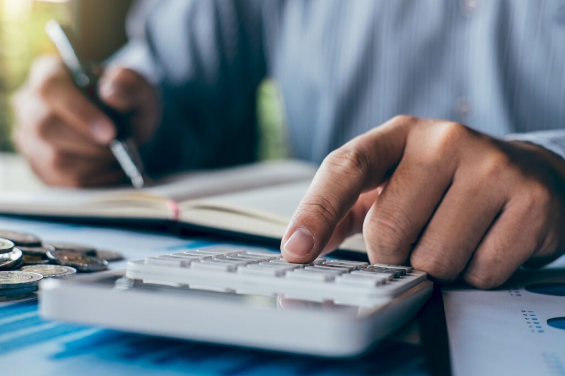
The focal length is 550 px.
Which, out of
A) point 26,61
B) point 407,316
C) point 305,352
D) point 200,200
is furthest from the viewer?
point 26,61

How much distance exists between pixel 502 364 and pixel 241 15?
4.02 feet

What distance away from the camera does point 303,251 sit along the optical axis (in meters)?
0.35

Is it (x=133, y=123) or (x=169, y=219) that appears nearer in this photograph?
(x=169, y=219)

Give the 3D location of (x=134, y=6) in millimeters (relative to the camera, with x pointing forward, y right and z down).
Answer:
(2158, -577, -708)

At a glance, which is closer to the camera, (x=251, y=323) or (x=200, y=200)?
(x=251, y=323)

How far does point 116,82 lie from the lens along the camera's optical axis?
92 centimetres

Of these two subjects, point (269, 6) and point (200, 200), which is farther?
point (269, 6)

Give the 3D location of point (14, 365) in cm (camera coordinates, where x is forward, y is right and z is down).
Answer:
(24, -12, 8)

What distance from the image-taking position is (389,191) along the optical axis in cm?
41

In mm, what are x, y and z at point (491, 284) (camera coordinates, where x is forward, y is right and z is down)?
(407, 154, 71)

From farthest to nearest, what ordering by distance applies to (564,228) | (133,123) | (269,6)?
(269,6) → (133,123) → (564,228)

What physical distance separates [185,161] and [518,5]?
0.78m

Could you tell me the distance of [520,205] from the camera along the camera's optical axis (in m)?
0.41

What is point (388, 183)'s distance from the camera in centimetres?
41

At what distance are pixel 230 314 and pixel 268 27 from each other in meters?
1.20

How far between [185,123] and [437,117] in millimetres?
568

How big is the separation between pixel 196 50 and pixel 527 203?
1.08m

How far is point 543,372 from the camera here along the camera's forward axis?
0.25 metres

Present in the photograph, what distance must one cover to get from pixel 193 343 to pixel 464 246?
0.22 m

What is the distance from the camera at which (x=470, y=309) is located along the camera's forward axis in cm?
35

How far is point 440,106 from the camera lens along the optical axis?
1.04 meters

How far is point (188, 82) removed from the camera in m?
1.33
